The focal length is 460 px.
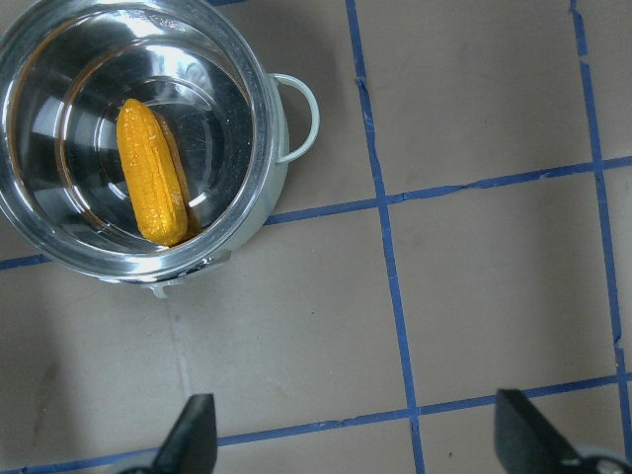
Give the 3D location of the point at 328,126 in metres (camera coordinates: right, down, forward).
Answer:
(0.007, -0.115, 0.492)

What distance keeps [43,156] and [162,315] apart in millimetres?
202

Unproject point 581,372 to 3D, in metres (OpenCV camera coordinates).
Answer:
(0.290, 0.156, 0.509)

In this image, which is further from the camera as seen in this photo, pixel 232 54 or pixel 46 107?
pixel 46 107

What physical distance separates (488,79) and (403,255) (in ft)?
0.684

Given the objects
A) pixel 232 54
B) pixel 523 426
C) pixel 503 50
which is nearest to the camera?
pixel 523 426

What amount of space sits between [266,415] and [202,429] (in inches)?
16.21

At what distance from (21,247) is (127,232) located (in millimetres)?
160

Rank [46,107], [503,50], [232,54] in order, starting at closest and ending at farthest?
[232,54] < [46,107] < [503,50]

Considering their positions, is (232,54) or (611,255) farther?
(611,255)

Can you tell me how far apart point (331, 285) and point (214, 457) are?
1.189 feet

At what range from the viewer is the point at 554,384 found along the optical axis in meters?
0.510

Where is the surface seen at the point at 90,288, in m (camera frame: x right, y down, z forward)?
(-0.257, 0.061, 0.505)

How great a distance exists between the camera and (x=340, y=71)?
48.8cm

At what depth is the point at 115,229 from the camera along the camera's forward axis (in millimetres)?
432

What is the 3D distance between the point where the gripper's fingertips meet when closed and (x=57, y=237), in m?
0.317

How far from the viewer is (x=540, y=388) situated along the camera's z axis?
0.510 meters

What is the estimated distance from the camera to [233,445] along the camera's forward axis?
51.6 cm

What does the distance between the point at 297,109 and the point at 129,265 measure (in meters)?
0.236

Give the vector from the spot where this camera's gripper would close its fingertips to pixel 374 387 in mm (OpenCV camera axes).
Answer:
(48, 112, 351)

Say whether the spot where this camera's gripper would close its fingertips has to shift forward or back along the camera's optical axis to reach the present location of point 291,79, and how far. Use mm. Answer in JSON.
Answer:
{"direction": "forward", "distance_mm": 210}

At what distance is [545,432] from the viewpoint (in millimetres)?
116

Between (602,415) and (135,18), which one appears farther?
(602,415)

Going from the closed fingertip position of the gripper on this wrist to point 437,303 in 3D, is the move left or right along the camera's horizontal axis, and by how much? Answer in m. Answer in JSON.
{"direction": "right", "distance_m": 0.117}

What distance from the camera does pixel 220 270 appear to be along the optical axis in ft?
1.646

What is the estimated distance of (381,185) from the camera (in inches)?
19.51

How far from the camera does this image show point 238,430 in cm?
51.4
